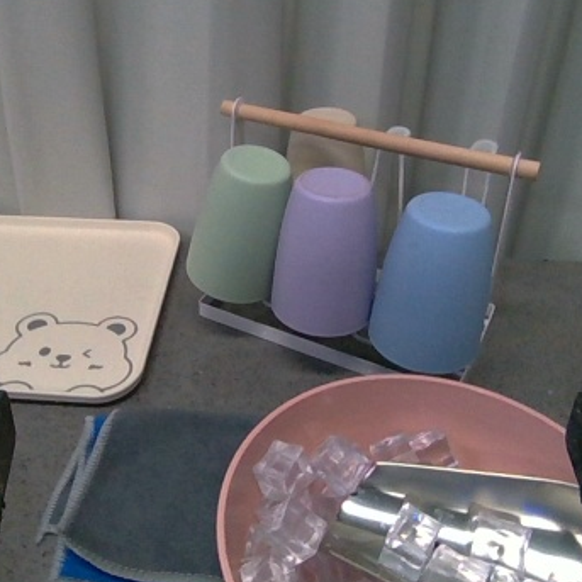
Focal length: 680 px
Query: Placing a thin print of this photo face up on a lightbox and looking down, which side would the pink bowl seen at (498, 435) appear on: left or right?
a) right
b) left
Result: a) right
Query: To extend this photo's scene beyond the gripper, continuing away from the metal scoop seen at (547, 504), should I add canvas on the left or right edge?
a) right
b) left
Result: b) left
Query: Gripper's leading side when heading for the metal scoop seen at (547, 504), camera view: right or left?
a) left
b) right
Result: b) right
